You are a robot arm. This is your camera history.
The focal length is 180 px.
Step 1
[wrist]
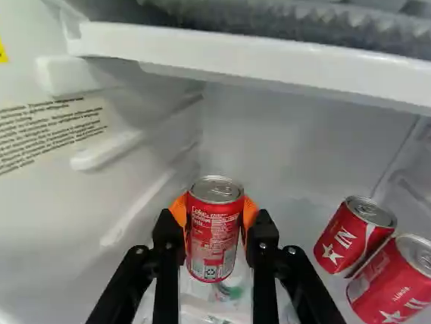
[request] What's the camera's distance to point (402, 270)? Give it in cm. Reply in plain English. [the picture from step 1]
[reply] Looks like 15.7 cm.
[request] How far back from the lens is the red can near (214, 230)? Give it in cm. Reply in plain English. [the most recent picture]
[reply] The red can near (214, 230) sits about 16.7 cm away.
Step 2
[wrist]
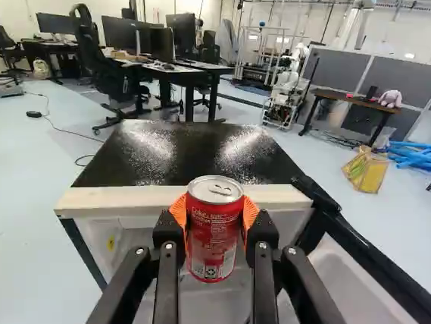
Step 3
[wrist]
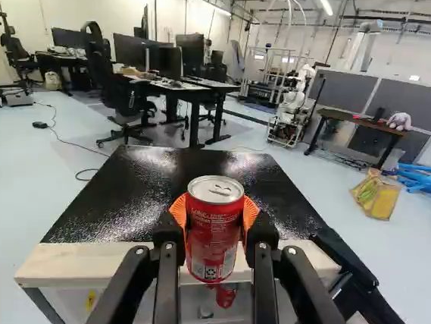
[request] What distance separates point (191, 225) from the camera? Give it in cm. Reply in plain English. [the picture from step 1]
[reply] It's roughly 17.3 cm from the lens.
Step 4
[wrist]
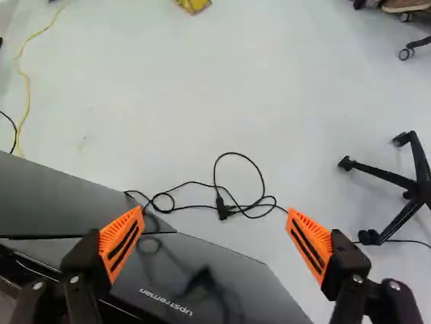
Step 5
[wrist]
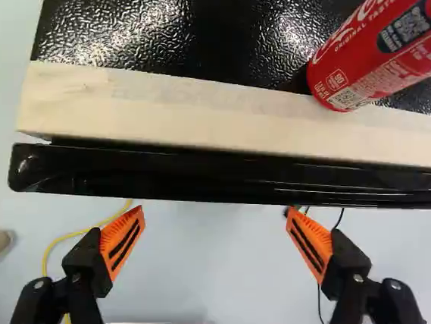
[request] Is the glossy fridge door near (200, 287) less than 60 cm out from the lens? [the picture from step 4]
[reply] Yes.
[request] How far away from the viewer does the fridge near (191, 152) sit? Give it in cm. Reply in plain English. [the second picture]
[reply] About 46.2 cm from the camera.
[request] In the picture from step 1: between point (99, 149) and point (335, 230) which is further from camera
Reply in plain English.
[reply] That would be point (335, 230).
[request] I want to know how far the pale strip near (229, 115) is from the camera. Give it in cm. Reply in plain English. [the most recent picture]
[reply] Maybe 14.0 cm.
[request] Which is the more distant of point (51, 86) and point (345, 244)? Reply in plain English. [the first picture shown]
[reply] Point (345, 244) is farther.
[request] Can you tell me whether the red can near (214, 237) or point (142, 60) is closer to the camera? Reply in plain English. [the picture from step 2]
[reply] The nearer one is the red can near (214, 237).
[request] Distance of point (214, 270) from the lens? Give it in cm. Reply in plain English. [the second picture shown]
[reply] I'd estimate 18.2 cm.
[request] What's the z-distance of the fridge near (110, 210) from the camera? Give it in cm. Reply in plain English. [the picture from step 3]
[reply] 31.9 cm.
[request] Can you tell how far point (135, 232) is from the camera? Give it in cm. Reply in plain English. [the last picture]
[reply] About 16.3 cm from the camera.
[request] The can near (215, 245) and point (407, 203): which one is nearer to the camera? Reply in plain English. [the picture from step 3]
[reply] The closer one is the can near (215, 245).
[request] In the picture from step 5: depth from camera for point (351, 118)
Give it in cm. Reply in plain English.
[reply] Around 15.6 cm.
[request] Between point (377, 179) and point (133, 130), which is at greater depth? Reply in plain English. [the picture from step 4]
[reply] Point (133, 130) is deeper.
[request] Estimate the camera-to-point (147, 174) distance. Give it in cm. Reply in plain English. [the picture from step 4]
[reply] Close to 108.9 cm.
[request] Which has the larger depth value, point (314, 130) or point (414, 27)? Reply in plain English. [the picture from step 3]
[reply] Probably point (414, 27).
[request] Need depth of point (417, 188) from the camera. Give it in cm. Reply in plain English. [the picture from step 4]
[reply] Looks like 76.4 cm.
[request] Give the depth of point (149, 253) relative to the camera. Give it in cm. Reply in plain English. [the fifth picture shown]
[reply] Point (149, 253) sits about 83.6 cm away.
